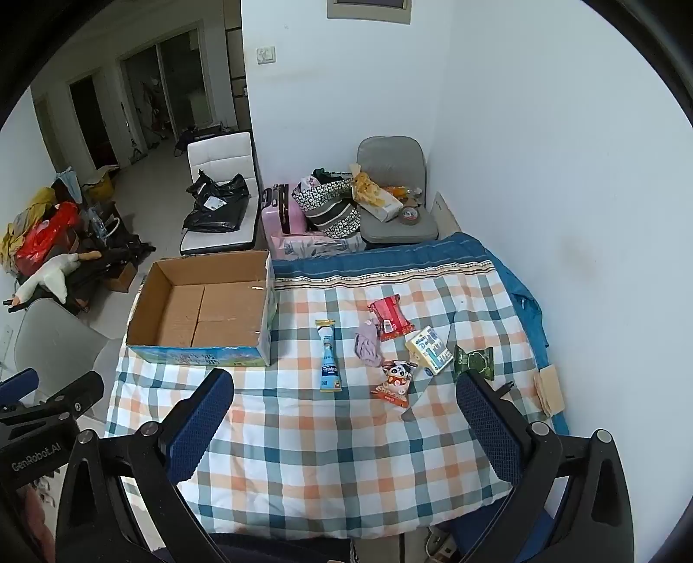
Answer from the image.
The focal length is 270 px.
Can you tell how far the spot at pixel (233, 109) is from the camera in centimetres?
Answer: About 308.1 cm
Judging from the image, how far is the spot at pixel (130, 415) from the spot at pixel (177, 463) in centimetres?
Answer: About 64.6 cm
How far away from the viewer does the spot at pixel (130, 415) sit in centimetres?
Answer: About 43.9 cm
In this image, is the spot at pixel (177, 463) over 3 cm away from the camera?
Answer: Yes
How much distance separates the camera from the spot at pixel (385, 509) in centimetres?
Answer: About 38.8 cm
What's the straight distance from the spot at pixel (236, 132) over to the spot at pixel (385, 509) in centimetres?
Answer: About 166.9 cm
